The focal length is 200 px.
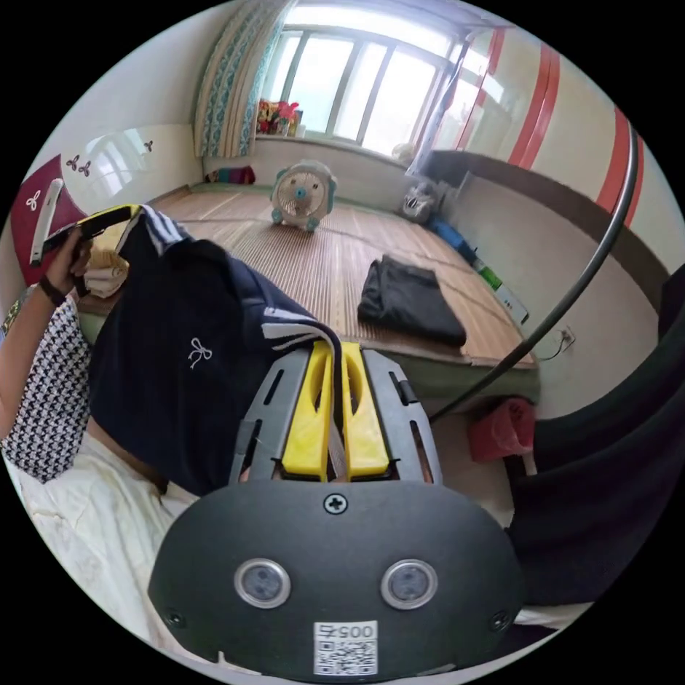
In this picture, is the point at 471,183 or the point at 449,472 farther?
the point at 471,183

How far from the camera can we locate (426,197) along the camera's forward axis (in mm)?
1561

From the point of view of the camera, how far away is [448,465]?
885mm

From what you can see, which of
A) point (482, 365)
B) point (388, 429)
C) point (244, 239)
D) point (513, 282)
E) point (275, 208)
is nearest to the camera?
point (388, 429)

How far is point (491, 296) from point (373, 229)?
2.733ft

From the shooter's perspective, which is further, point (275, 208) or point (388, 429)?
point (275, 208)

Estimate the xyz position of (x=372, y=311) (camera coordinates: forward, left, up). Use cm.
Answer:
(56.0, -8.3, 8.6)

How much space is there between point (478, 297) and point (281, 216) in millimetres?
1082

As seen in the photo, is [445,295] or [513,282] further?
[513,282]

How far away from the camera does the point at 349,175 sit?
1.577 m

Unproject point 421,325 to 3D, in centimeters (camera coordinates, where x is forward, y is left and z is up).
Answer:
(56.7, -23.1, 5.0)

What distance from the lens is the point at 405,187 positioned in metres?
1.654

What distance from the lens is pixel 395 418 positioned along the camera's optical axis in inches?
2.87

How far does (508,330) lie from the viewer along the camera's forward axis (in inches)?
31.44

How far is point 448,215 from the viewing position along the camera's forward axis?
67.00 inches

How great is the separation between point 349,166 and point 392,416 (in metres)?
2.214

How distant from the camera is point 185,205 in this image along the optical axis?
0.968 m

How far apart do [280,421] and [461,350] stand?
2.241ft

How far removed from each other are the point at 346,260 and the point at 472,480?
1325 mm

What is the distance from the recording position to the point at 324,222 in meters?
1.070

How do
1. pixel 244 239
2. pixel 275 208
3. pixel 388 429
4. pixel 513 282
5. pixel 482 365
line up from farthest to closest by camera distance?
pixel 513 282
pixel 275 208
pixel 244 239
pixel 482 365
pixel 388 429

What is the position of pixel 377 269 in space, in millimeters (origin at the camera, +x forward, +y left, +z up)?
(735, -131, 275)

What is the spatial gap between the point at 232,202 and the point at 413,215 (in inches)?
60.24
